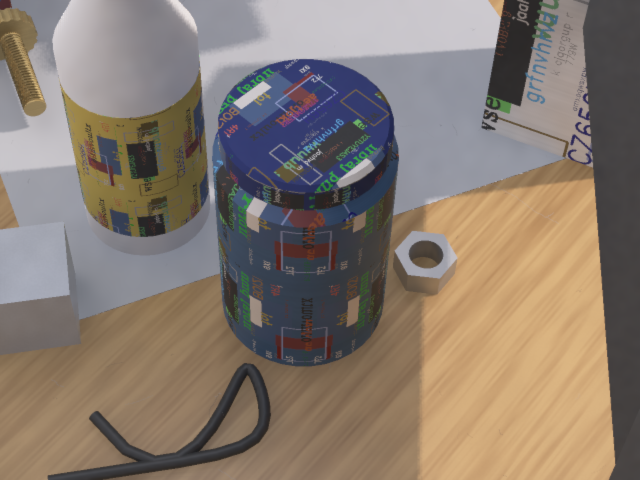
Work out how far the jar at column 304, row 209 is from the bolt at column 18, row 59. 9.6 in
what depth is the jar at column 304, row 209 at 19.9 in
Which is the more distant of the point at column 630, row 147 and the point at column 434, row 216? the point at column 434, row 216
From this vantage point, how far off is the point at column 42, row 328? 23.2 in
